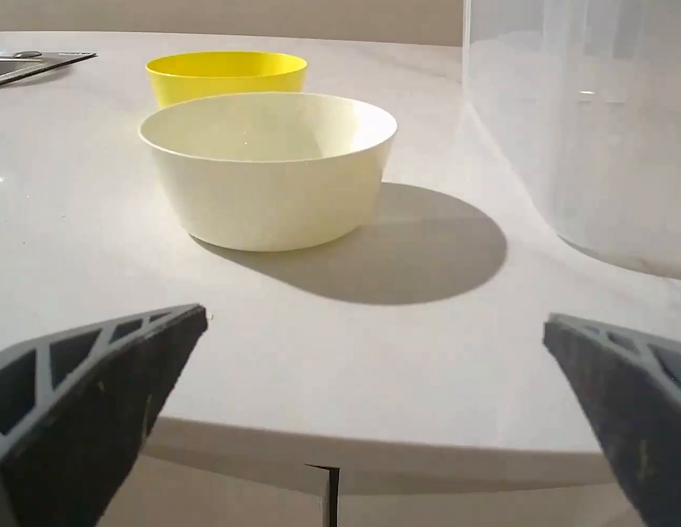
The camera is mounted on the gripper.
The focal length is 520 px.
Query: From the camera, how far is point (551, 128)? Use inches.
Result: 8.8 inches
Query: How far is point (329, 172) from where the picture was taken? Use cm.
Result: 20.0 centimeters
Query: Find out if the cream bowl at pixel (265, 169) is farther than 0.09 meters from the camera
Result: Yes
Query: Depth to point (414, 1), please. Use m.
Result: 1.059 meters
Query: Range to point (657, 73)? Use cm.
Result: 17.7 centimeters
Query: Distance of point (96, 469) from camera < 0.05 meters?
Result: No
